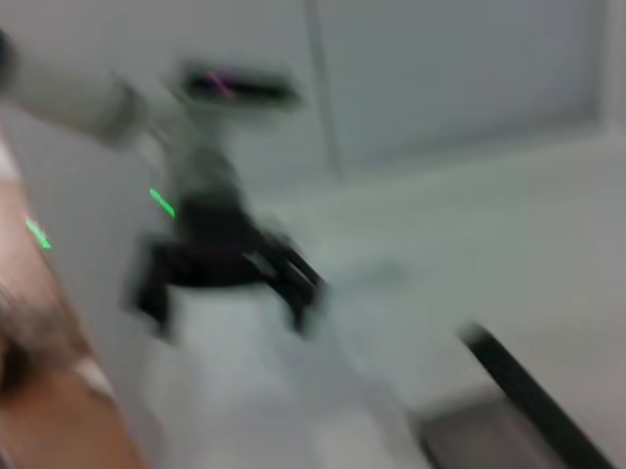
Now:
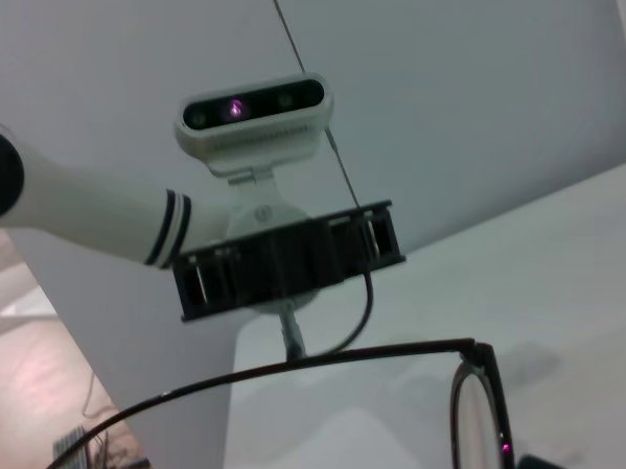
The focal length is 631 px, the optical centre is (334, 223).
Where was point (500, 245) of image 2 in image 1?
[430, 160]
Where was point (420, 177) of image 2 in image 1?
[370, 81]
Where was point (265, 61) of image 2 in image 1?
out of view
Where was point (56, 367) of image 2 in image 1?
out of view
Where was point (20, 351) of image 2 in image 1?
out of view
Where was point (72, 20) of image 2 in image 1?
out of view
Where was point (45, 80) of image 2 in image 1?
out of view
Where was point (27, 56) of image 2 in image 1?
out of view
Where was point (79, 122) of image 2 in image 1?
out of view
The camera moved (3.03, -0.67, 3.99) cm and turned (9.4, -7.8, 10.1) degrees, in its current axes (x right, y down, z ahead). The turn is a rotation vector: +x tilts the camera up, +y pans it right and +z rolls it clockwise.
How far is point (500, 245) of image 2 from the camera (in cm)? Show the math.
Same point in image 1: (430, 160)
Lens distortion: small
Without the rotation = (430, 160) rotated by (-9.4, 7.8, -10.1) degrees = (516, 239)
Disparity in x = 516 - 500 = 16 px
Pixels from centre = 516 - 334 = 182 px
Depth = (focal length * move right - pixels from centre * move ahead) / disparity = (631 * 3.03 - 182 * 3.99) / 16 = (1911.93 - 726.18) / 16 = 1185.75 / 16 = 74.1 cm
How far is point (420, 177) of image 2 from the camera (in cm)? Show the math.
Same point in image 1: (370, 81)
Lens distortion: small
Without the rotation = (370, 81) rotated by (-9.4, 7.8, -10.1) degrees = (439, 174)
Disparity in x = 439 - 420 = 19 px
Pixels from centre = 439 - 334 = 105 px
Depth = (focal length * move right - pixels from centre * move ahead) / disparity = (631 * 3.03 - 105 * 3.99) / 19 = (1911.93 - 418.95) / 19 = 1492.98 / 19 = 78.6 cm
